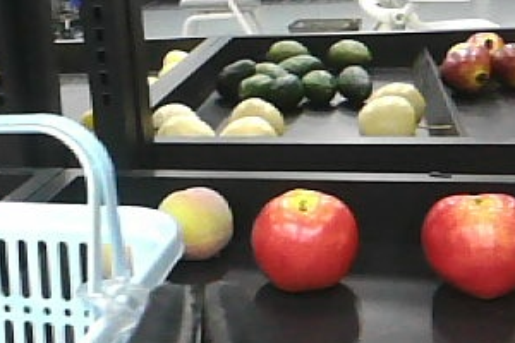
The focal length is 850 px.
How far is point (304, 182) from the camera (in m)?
0.883
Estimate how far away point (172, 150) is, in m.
1.022
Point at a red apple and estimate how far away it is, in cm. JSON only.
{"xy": [466, 67], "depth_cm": 137.7}
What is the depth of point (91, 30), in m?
0.927
